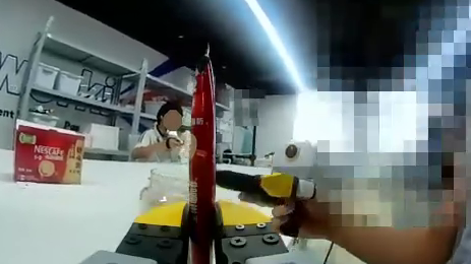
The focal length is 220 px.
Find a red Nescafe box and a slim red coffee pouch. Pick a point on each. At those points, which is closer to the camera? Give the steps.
Red Nescafe box: at (47, 153), depth ≈ 50.9 cm
Slim red coffee pouch: at (202, 162), depth ≈ 10.3 cm
Comparison: 10.3 < 50.9
Answer: slim red coffee pouch
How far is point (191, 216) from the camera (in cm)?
9.6
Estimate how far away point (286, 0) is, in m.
2.468
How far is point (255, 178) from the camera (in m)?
0.229
